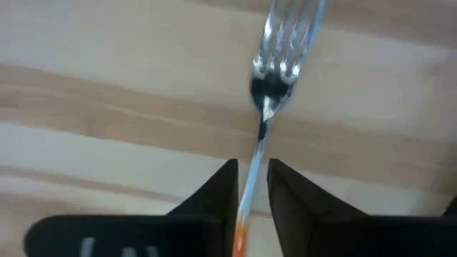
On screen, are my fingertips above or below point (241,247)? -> Above.
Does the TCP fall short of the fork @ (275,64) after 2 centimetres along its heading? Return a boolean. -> True
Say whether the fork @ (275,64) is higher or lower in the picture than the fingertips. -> Higher.
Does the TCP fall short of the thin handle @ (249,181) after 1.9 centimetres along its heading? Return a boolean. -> True
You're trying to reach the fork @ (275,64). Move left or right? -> Right.
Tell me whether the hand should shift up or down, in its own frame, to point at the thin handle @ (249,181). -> Down.
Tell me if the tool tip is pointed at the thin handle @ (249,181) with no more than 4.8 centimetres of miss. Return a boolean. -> True
